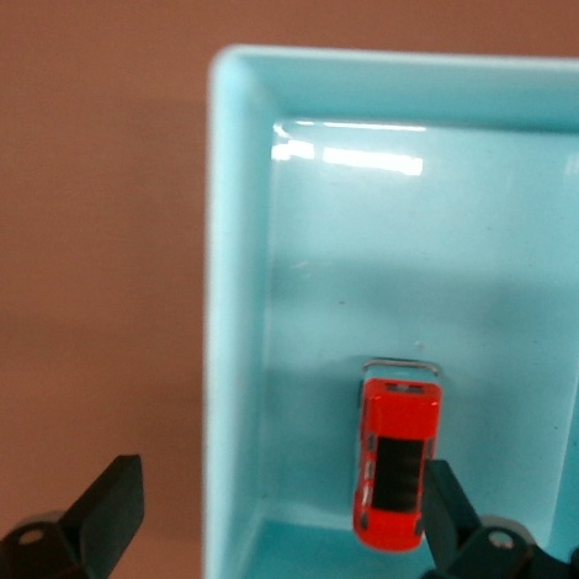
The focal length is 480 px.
(1) how much left or right till im lined up with the box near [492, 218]
Use millimetres.
Solution: Right: 127 millimetres
(2) how far do I still have to push forward to be even with the box
Use millimetres.
Solution: 160 millimetres
(3) Before grasping, in my camera's picture, do I need to go up or down to point straight at the box?
Solution: Up
